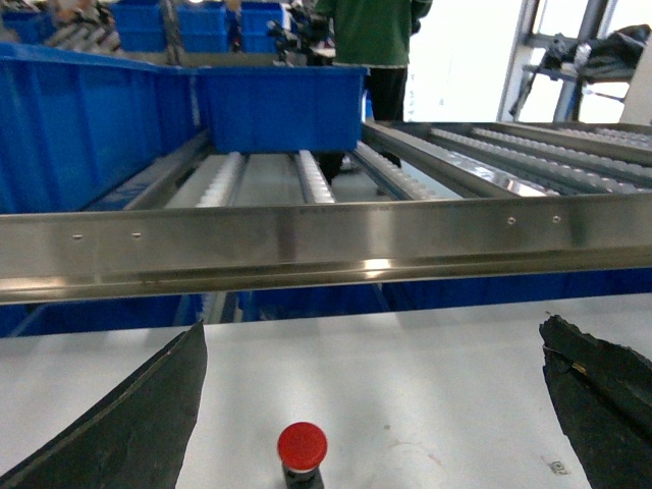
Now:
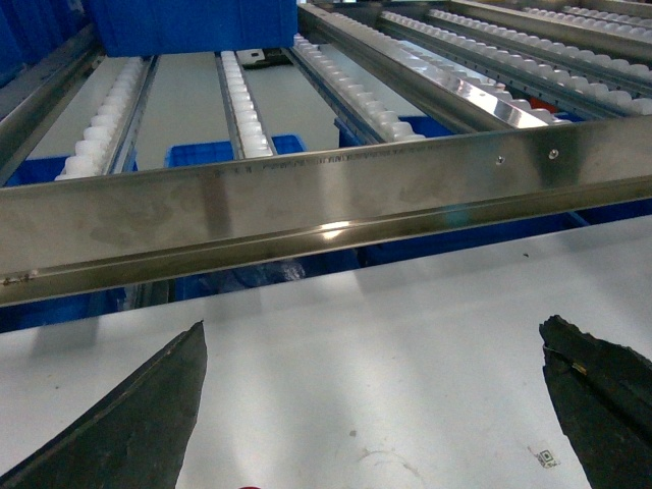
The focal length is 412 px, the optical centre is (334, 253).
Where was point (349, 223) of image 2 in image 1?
[393, 261]
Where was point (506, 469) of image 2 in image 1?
[520, 470]
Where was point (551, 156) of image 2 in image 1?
[554, 220]
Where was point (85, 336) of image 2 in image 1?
hidden
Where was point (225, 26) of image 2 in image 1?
[305, 132]
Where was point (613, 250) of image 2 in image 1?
[631, 315]
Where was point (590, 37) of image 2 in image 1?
[611, 149]
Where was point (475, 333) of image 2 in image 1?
[497, 367]
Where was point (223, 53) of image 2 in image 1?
[302, 151]
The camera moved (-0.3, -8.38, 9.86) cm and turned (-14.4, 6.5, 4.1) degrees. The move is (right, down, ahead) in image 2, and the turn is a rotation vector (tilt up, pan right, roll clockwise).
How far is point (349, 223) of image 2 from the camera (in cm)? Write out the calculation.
Same point in image 1: (393, 261)
Lens distortion: small
Without the rotation = (393, 261) rotated by (14.4, -6.5, -4.1) degrees = (343, 153)
Disparity in y = 153 - 223 = -70 px
Pixels from centre = 153 - 253 = -100 px
Depth = (focal length * move down - pixels from centre * move ahead) / disparity = (412 * (-8.38) - (-100) * 9.86) / (-70) = (-3452.56 - (-986)) / (-70) = -2466.56 / (-70) = 35.2 cm
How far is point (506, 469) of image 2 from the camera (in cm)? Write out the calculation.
Same point in image 1: (520, 470)
Lens distortion: small
Without the rotation = (520, 470) rotated by (14.4, -6.5, -4.1) degrees = (463, 335)
Disparity in y = 335 - 469 = -134 px
Pixels from centre = 335 - 253 = 82 px
Depth = (focal length * move down - pixels from centre * move ahead) / disparity = (412 * (-8.38) - 82 * 9.86) / (-134) = (-3452.56 - 808.52) / (-134) = -4261.08 / (-134) = 31.8 cm
